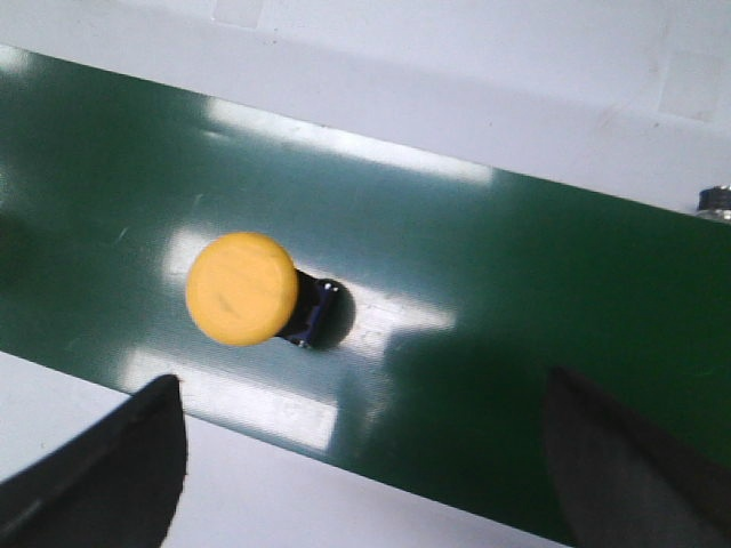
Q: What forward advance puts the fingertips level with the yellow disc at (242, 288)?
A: 2.5 inches along the approach axis.
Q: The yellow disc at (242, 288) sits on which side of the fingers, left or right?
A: Looks like left.
